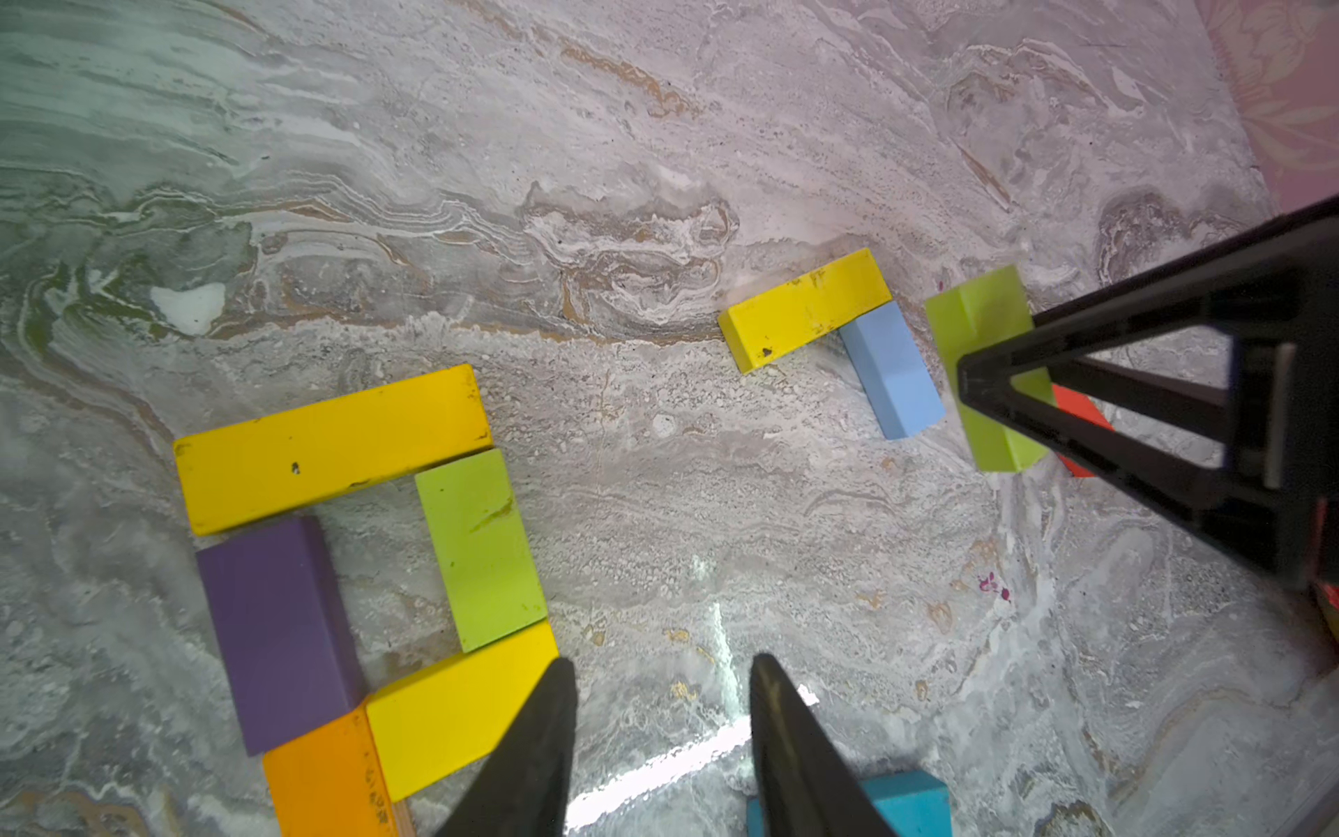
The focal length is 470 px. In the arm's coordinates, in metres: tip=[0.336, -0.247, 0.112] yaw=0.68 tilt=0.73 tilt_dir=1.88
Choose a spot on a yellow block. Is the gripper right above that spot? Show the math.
Yellow block: at (276, 463)
Going straight down, the gripper lands at: (589, 596)
Gap right in the image ≈ -0.105 m
Gap up in the image ≈ 0.046 m
Image right, in the arm's axes = (cos(yaw), sin(yaw)) = (cos(0.68), sin(0.68)) = (0.778, 0.629)
Image up, in the arm's axes = (-sin(yaw), cos(yaw)) = (-0.629, 0.778)
Move = gap right × image right + gap up × image up = -0.105 × (0.778, 0.629) + 0.046 × (-0.629, 0.778) = (-0.111, -0.030) m
Target = tip + move = (0.336, -0.247) + (-0.111, -0.030) = (0.225, -0.277) m
Distance to move = √((-0.111)² + (-0.030)²) = 0.115 m
Lined up (within 0.02 m)? 0.115 ≥ 0.02, so no
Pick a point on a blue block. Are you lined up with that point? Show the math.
Blue block: at (876, 335)
Going straight down, the gripper lands at: (589, 596)
Gap right in the image ≈ 0.136 m
Gap up in the image ≈ 0.110 m
Image right, in the arm's axes = (cos(yaw), sin(yaw)) = (cos(0.68), sin(0.68)) = (0.778, 0.629)
Image up, in the arm's axes = (-sin(yaw), cos(yaw)) = (-0.629, 0.778)
Move = gap right × image right + gap up × image up = 0.136 × (0.778, 0.629) + 0.110 × (-0.629, 0.778) = (0.037, 0.171) m
Target = tip + move = (0.336, -0.247) + (0.037, 0.171) = (0.373, -0.076) m
Distance to move = √(0.037² + 0.171²) = 0.175 m
Lined up (within 0.02 m)? 0.175 ≥ 0.02, so no
